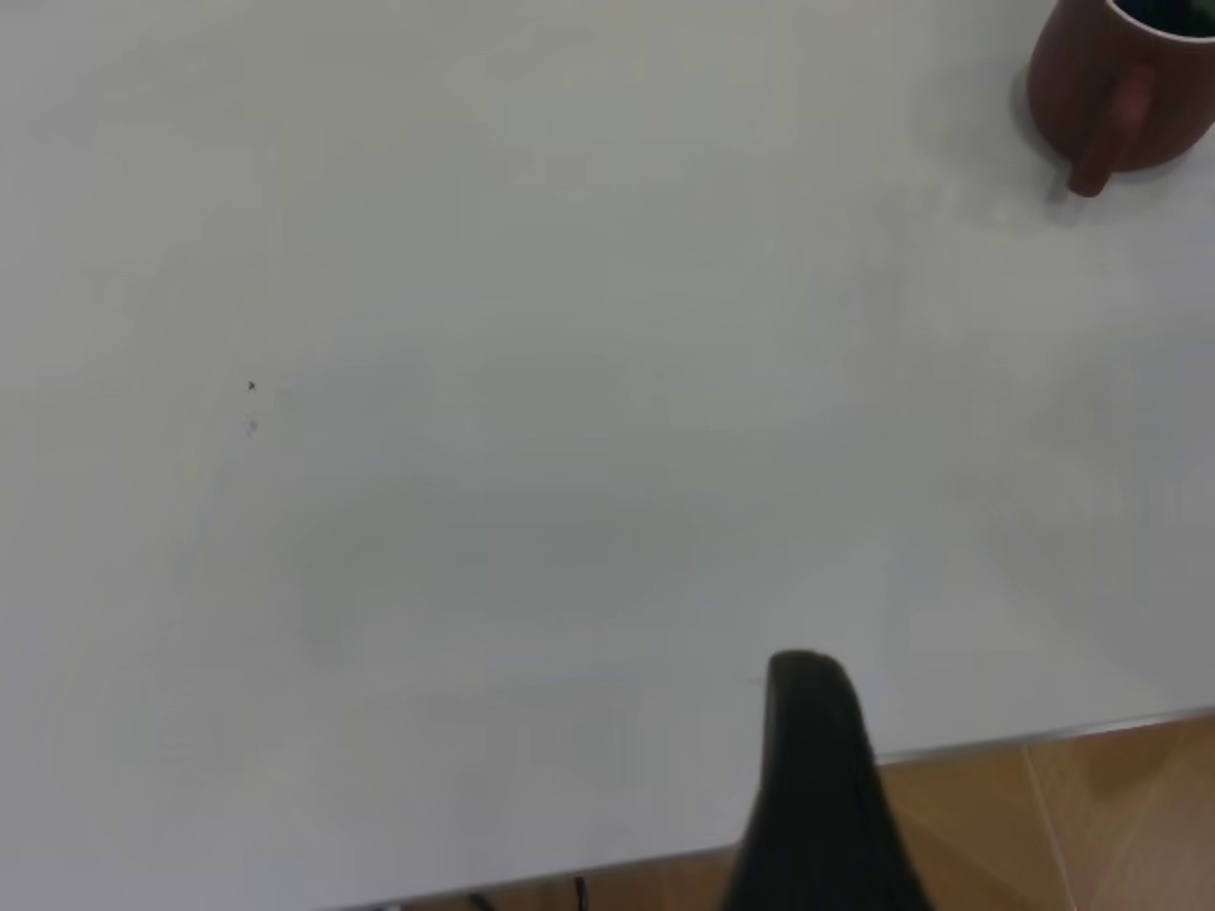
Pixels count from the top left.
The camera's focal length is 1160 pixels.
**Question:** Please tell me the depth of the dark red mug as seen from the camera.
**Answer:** approximately 21.5 inches

